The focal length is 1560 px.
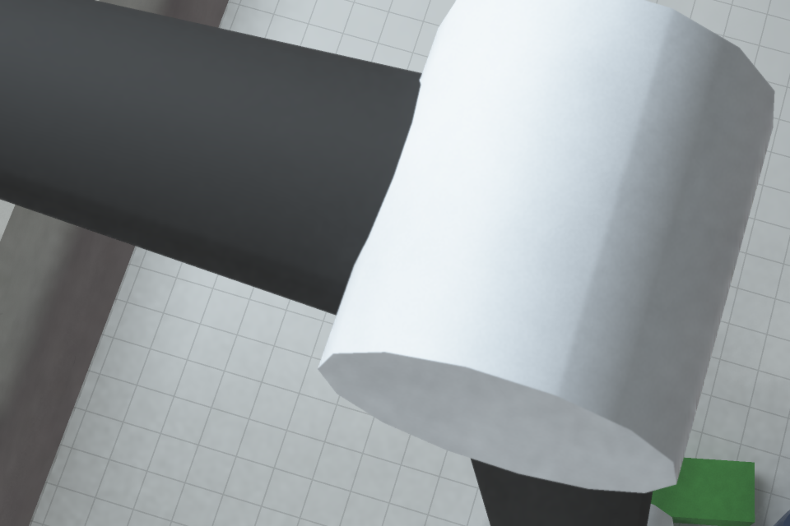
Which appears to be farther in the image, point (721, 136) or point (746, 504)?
point (746, 504)

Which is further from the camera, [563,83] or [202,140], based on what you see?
[202,140]

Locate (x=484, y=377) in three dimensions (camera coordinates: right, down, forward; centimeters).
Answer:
(2.0, 2.6, 35.1)

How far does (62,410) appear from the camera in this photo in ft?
3.975

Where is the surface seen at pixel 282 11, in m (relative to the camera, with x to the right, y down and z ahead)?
(-0.084, -0.189, 1.168)

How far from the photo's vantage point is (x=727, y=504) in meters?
1.027

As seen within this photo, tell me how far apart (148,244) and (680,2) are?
78.8 centimetres

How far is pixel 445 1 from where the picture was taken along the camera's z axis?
3.842ft

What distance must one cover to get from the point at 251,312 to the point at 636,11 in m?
0.739

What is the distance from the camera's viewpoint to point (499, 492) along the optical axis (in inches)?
22.02

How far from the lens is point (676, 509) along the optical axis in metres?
1.026

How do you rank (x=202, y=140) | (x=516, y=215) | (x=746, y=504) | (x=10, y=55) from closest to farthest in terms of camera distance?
1. (x=516, y=215)
2. (x=202, y=140)
3. (x=10, y=55)
4. (x=746, y=504)

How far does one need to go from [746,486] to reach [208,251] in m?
0.672

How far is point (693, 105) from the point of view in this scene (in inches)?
14.74

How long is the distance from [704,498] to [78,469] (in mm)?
419

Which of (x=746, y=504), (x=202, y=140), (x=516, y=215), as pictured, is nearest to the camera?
(x=516, y=215)

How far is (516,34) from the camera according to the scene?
0.381 m

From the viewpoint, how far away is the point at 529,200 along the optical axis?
36.0cm

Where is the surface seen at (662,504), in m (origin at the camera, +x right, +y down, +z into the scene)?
(0.176, 0.159, 1.027)

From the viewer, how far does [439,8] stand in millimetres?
1169

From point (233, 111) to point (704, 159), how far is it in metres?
0.131

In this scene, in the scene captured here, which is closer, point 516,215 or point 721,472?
point 516,215

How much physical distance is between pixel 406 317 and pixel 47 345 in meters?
0.808
